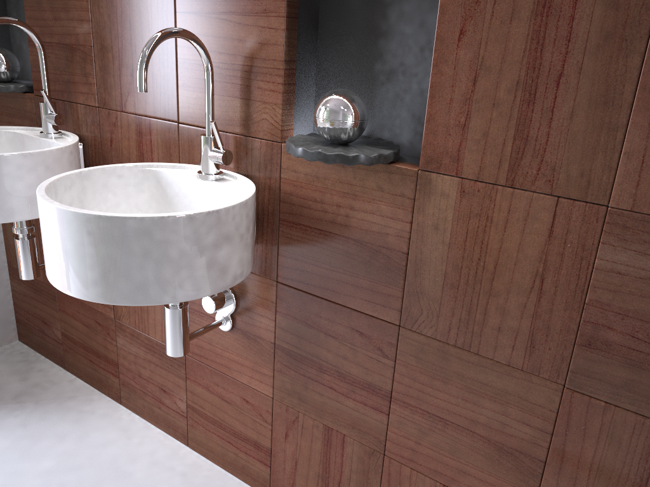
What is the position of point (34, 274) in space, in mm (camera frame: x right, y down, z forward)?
(-835, 90, 1618)

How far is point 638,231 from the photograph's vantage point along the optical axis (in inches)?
32.5

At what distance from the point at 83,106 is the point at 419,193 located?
3.36 feet

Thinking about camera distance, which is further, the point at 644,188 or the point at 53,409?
the point at 53,409

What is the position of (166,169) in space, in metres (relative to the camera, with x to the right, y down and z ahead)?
(-0.37, -0.17, 1.30)

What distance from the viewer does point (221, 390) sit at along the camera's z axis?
1.50 metres

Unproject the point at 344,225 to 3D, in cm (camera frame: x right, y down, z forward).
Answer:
(4, -4, 114)

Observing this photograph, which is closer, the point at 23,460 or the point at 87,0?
the point at 87,0

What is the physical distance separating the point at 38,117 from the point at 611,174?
5.14 feet

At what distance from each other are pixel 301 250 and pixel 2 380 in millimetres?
1343

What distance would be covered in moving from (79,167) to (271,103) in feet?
2.17

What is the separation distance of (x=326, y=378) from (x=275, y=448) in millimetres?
303

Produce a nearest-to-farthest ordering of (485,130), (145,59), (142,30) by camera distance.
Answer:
1. (485,130)
2. (145,59)
3. (142,30)

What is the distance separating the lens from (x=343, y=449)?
4.25 ft

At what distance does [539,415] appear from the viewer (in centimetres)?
99

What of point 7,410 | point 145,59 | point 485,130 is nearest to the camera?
point 485,130

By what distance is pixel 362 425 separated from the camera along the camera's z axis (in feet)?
4.08

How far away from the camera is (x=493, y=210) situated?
0.95 meters

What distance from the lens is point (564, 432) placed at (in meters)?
0.97

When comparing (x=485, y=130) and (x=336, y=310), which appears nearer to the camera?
(x=485, y=130)

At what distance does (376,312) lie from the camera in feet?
3.75

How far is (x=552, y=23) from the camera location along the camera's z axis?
826 mm

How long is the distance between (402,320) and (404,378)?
13 centimetres
